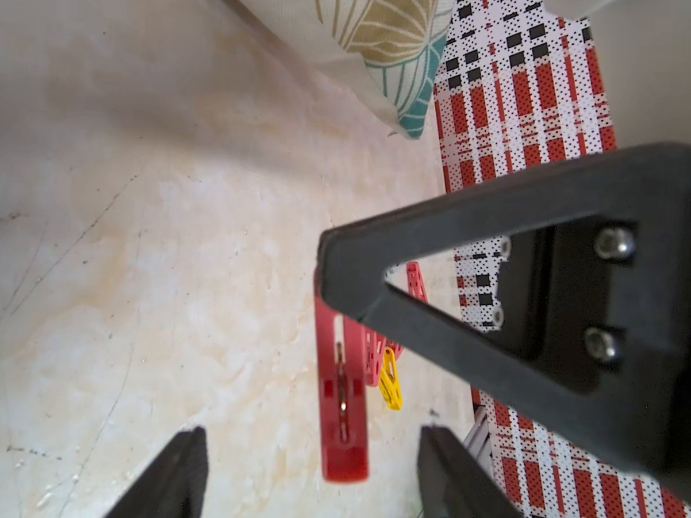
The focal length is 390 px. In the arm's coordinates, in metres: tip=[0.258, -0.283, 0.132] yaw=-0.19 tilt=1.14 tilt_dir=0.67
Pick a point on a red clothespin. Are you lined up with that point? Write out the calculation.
Red clothespin: at (345, 426)
Where the gripper would land, going straight down: (74, 410)
Gap right in the picture ≈ 0.018 m
Gap up in the picture ≈ 0.002 m
Picture right, in the arm's axes = (cos(yaw), sin(yaw)) = (cos(-0.19), sin(-0.19)) = (0.982, -0.189)
Picture up, in the arm's axes = (-sin(yaw), cos(yaw)) = (0.189, 0.982)
Move = gap right × picture right + gap up × picture up = 0.018 × (0.982, -0.189) + 0.002 × (0.189, 0.982) = (0.018, -0.001) m
New position = tip + move = (0.258, -0.283) + (0.018, -0.001) = (0.276, -0.284) m
Length of the move = √(0.018² + (-0.001)²) = 0.018 m
Lined up (within 0.02 m)? 0.018 < 0.02, so yes
